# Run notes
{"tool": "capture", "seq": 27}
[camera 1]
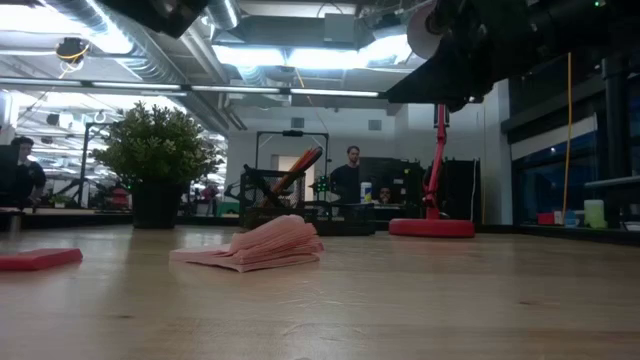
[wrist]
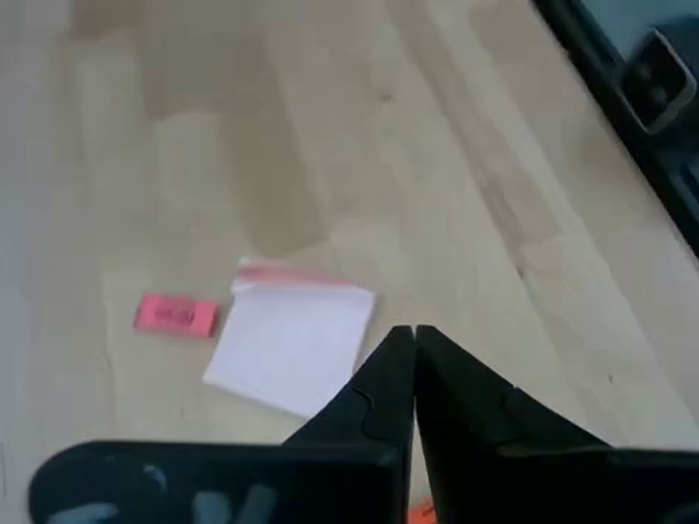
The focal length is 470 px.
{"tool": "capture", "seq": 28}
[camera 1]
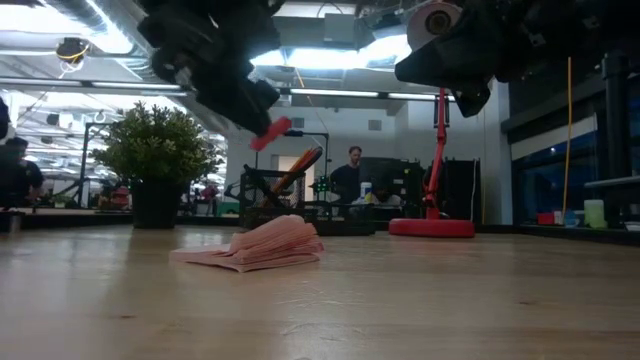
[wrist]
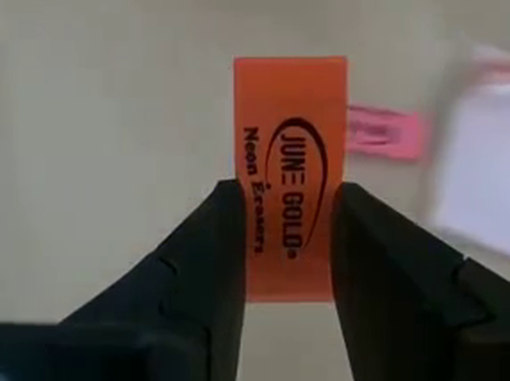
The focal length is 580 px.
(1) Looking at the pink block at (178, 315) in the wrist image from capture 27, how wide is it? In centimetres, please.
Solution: 2.2 cm
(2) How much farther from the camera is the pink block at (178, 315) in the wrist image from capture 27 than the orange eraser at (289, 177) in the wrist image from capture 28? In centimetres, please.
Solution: 16.7 cm
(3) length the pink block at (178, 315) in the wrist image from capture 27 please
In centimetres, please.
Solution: 4.9 cm
